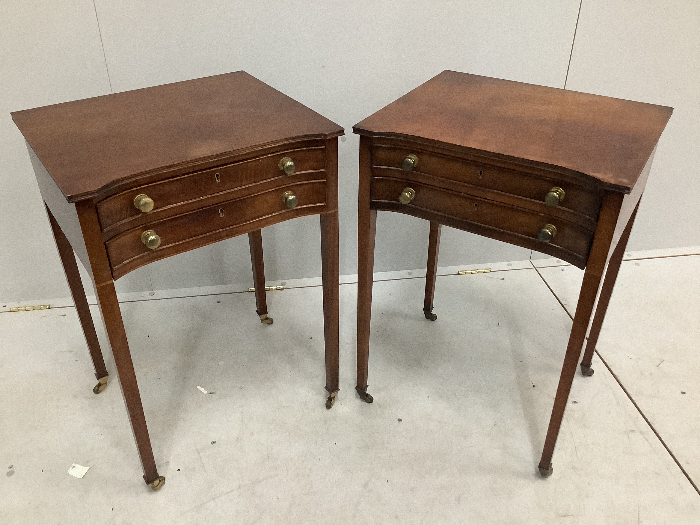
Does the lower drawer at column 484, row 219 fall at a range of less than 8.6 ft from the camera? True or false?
true
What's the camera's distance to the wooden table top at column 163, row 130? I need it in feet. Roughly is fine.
5
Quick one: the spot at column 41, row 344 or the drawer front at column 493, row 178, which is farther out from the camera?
spot at column 41, row 344
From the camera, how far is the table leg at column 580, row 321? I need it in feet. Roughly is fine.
5
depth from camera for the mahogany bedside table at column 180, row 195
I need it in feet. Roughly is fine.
5
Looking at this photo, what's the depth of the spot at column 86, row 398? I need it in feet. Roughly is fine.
6
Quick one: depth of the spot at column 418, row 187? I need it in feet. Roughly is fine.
5
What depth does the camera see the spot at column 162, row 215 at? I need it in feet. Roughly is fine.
4
